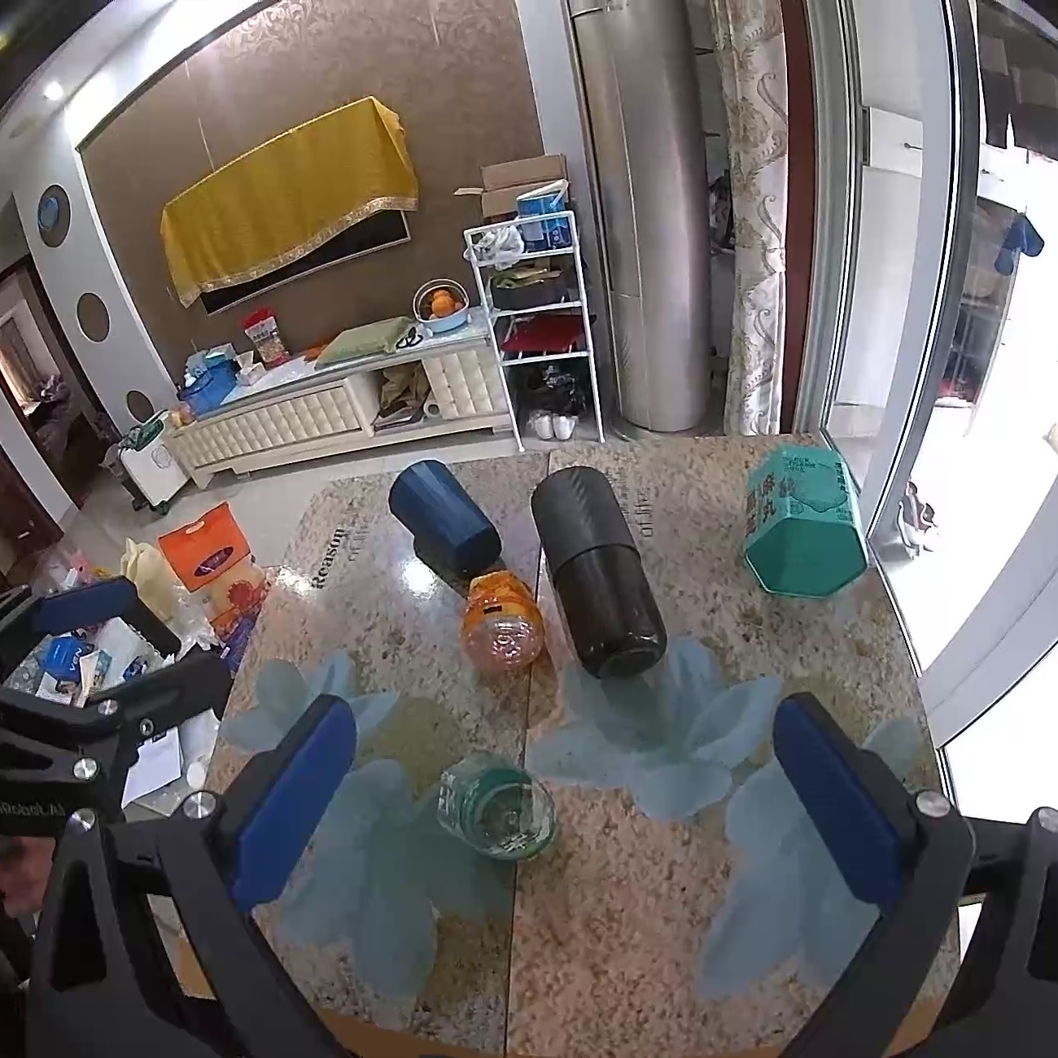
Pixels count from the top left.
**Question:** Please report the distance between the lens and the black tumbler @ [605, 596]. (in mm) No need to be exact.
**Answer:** 362 mm

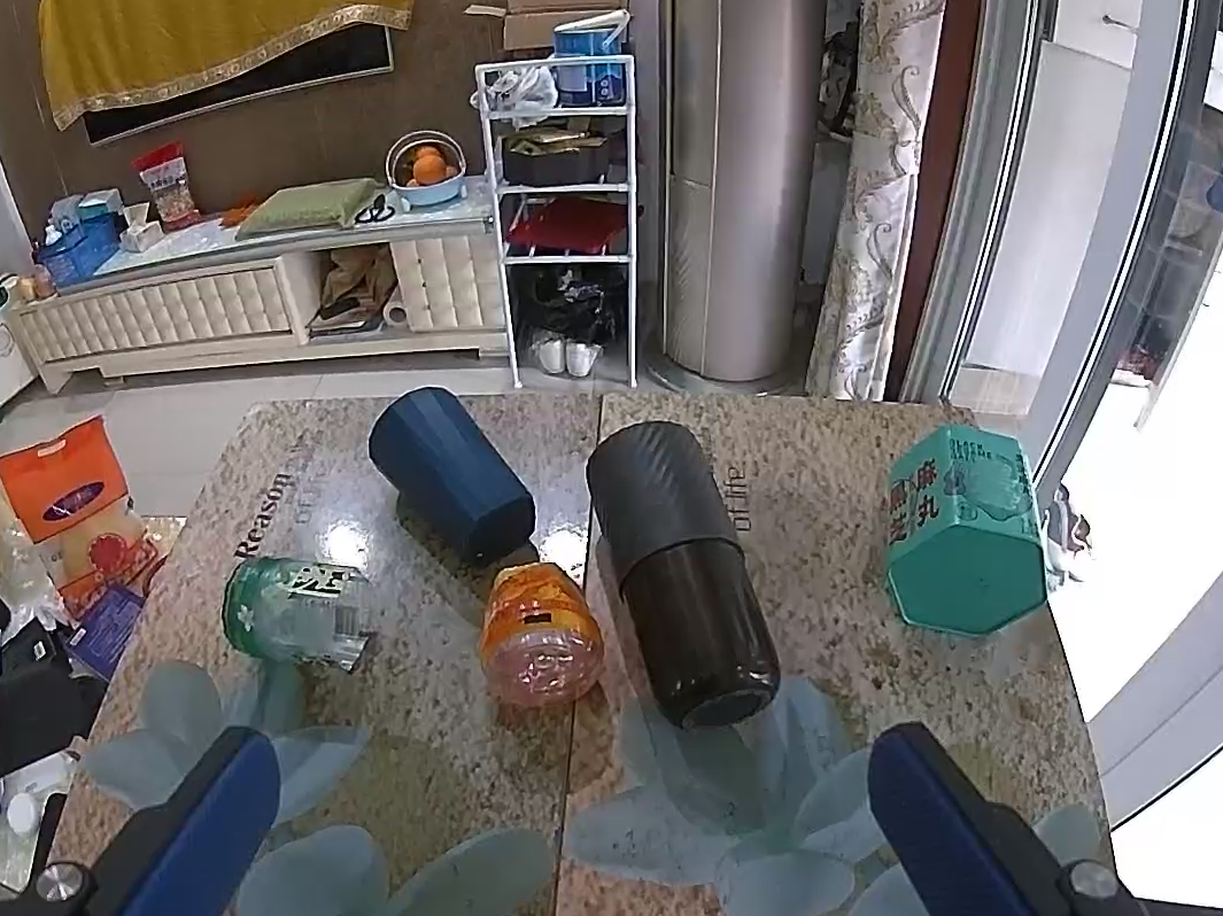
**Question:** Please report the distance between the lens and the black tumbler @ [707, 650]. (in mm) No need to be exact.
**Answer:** 343 mm

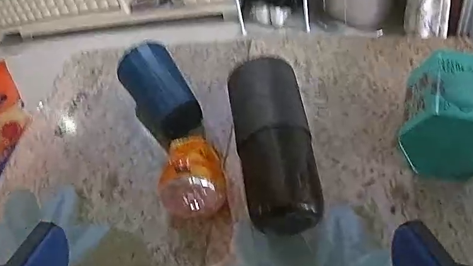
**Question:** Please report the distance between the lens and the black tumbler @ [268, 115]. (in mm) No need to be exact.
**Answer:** 362 mm

